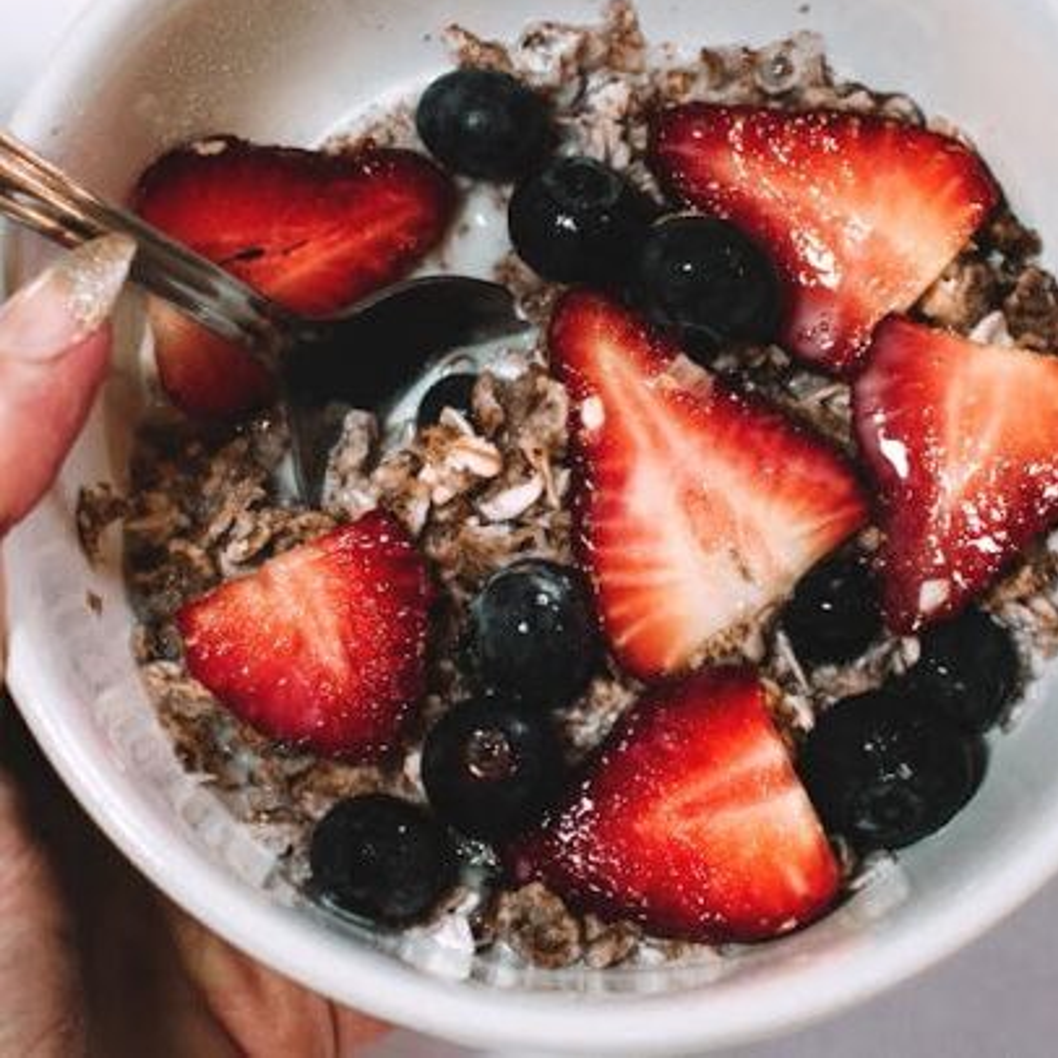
What's the minimum gripper opening that fits around the red strawberry @ [686, 488], in mm? Reply in plain English. -> Maybe 27mm.
Quick check: width of the blueberry @ [889, 770], in mm? Reply in plain English. -> 19mm
Can you tell how far the red strawberry @ [686, 488] is from the camera, in mm? Reply in plain English. -> Approximately 332mm.
depth from camera for the blueberry @ [889, 770]
Report lengths in mm. Reply in plain English. -> Looks like 319mm.
What is the longest dimension of the red strawberry @ [686, 488], in mm? Reply in plain English. -> Roughly 39mm.
